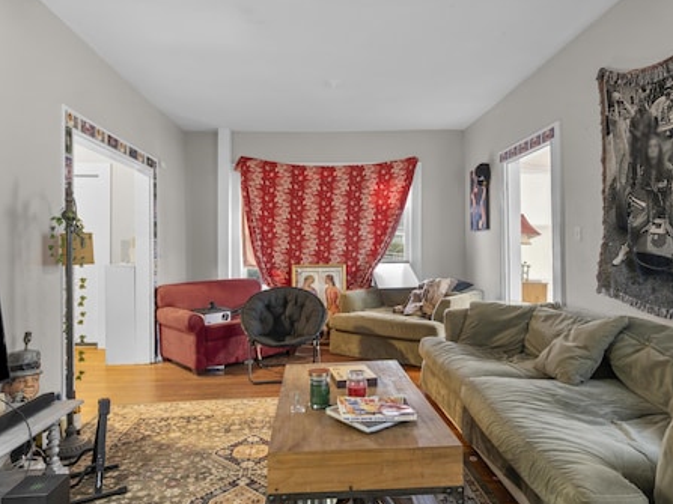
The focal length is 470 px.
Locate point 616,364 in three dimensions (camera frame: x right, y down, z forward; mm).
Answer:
(1453, 586, 2425)

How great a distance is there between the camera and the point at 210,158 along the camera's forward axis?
5678 mm

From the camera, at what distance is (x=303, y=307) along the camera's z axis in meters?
4.39

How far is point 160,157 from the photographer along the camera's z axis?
4810mm

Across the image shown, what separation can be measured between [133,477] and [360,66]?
3169 millimetres

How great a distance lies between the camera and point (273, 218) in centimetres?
574

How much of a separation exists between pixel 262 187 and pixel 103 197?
1.92m

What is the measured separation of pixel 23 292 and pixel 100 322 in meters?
3.25

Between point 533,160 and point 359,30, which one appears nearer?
point 359,30

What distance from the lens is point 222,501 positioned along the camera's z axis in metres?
2.11

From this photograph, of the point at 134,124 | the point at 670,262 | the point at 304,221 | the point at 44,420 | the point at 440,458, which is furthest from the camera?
the point at 304,221

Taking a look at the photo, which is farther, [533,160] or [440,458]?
[533,160]

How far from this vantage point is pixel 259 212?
5.71 meters

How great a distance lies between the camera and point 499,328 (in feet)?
10.9

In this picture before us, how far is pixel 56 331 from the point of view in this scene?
292 centimetres

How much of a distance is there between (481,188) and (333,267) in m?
1.92

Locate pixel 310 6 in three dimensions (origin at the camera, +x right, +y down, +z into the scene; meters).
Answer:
(-0.15, -1.46, 2.80)

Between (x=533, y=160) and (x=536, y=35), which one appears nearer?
(x=536, y=35)

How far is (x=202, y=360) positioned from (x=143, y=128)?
7.26 feet

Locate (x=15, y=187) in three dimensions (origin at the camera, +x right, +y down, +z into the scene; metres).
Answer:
(-1.74, -0.35, 2.56)

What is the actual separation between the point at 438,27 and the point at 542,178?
386cm

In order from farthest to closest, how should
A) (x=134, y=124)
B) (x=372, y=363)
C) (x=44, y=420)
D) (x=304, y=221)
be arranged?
(x=304, y=221) > (x=134, y=124) > (x=372, y=363) > (x=44, y=420)

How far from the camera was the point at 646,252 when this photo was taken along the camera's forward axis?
252 centimetres
